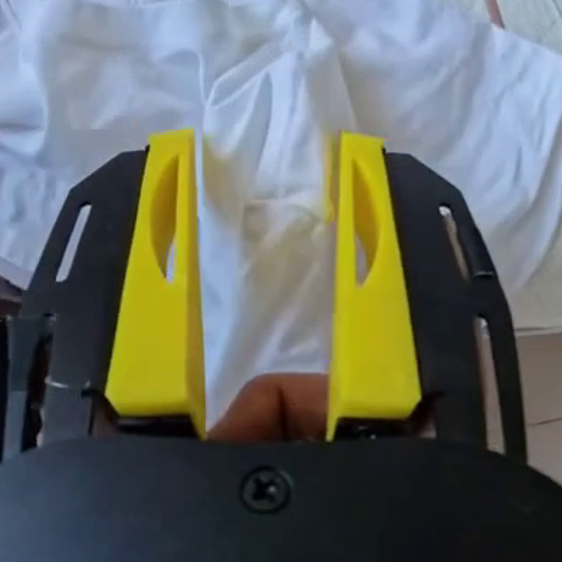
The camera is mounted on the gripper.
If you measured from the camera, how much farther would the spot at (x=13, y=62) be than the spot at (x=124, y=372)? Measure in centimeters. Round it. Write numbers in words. Sixteen centimetres
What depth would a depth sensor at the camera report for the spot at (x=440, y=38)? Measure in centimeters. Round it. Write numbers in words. Twenty-five centimetres
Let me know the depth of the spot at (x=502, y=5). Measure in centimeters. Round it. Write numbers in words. Twenty-six centimetres
